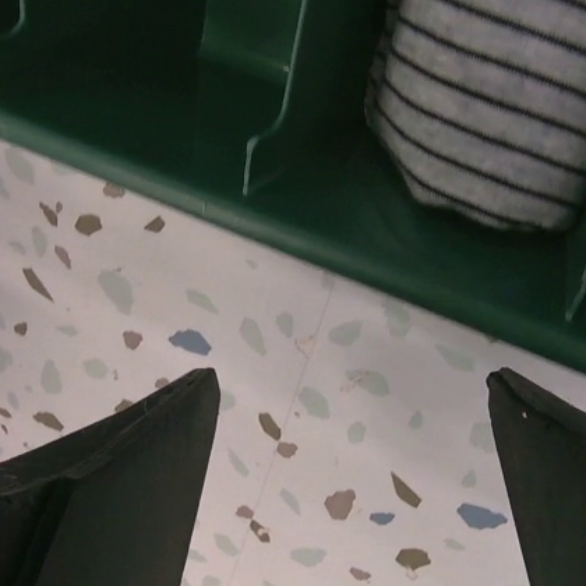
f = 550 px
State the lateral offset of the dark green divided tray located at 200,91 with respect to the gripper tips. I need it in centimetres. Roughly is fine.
Left by 4 centimetres.
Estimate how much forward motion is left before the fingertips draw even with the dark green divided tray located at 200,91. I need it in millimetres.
49 millimetres.
